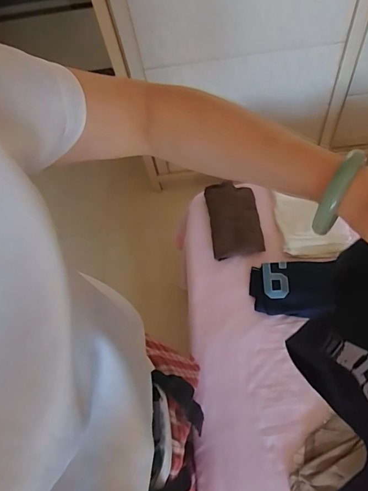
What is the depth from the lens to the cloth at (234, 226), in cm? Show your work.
Opposite edges: (226, 181), (240, 256)
Real span across the line of sight ≈ 22.3 cm
Span in pixels = √((240 - 226)² + (256 - 181)²) = 76 px
Focal length ≈ 360 px
Depth = focal length · real span / span in pixels = 360 · 22.3 / 76 = 105.6 cm
